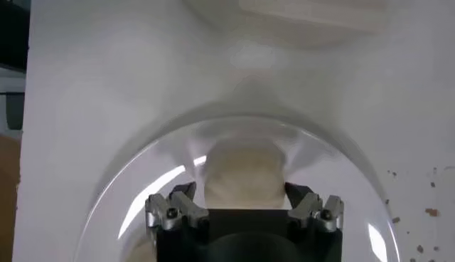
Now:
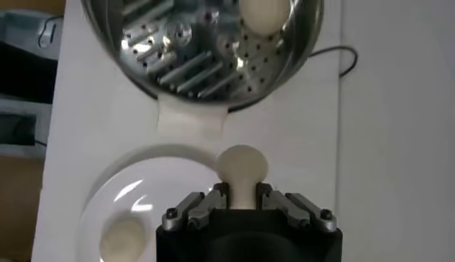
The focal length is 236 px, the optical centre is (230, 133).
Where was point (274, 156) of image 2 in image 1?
[434, 115]
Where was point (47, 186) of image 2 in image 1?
[31, 178]
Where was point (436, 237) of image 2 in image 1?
out of view
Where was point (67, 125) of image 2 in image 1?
[58, 71]
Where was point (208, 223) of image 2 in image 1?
on the gripper
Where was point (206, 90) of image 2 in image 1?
out of view
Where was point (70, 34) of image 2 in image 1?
out of view
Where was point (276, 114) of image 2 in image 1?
[435, 36]
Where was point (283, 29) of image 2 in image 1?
out of view
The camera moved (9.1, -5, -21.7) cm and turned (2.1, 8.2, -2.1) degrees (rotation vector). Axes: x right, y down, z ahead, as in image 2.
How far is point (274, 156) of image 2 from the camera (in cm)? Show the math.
Match in image 1: (434, 115)
Lens distortion: small
Without the rotation = (434, 115) rotated by (-2.1, -8.2, 2.1) degrees = (381, 131)
Shift in x = 381 - 274 = 107 px
Pixels from centre = 381 - 230 = 151 px
Depth = (focal length * move right - pixels from centre * move ahead) / shift = (236 * 9.1 - 151 * (-21.7)) / 107 = (2147.6 - (-3276.7)) / 107 = 5424.3 / 107 = 50.7 cm
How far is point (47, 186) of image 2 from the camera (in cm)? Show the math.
Match in image 1: (31, 178)
Lens distortion: small
Without the rotation = (31, 178) rotated by (-2.1, -8.2, 2.1) degrees = (-39, 185)
Shift in x = -39 - 47 = -86 px
Pixels from centre = -39 - 230 = -269 px
Depth = (focal length * move right - pixels from centre * move ahead) / shift = (236 * 9.1 - (-269) * (-21.7)) / (-86) = (2147.6 - 5837.3) / (-86) = -3689.7 / (-86) = 42.9 cm
